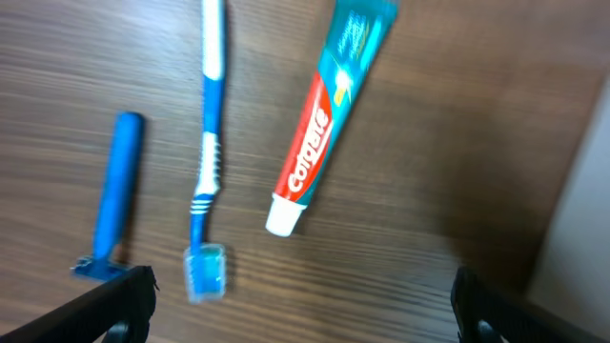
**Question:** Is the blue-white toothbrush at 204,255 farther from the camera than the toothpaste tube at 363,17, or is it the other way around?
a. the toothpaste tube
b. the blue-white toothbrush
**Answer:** b

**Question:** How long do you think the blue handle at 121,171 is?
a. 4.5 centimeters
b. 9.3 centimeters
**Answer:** b

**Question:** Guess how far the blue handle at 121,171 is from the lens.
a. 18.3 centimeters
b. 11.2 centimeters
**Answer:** a

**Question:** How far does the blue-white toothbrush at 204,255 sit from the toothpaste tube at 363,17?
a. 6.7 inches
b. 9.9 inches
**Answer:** a

